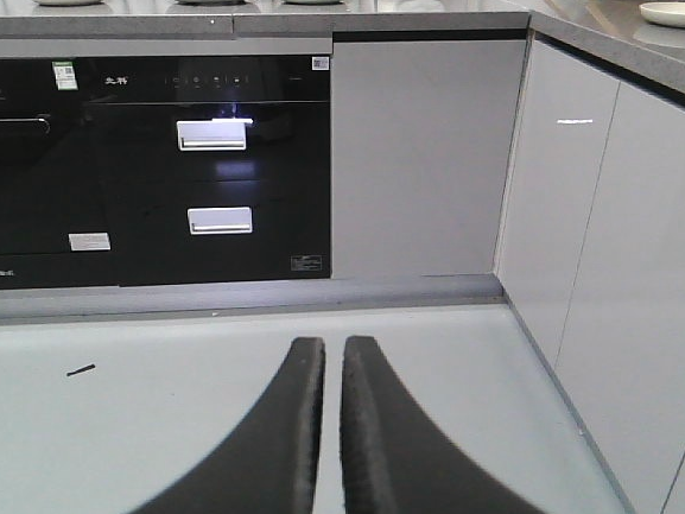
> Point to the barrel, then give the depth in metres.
I'd need a view that shows the barrel, and this one doesn't.
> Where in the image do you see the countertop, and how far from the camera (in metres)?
(431, 10), 1.4 meters
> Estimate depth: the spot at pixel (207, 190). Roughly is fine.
1.5 meters
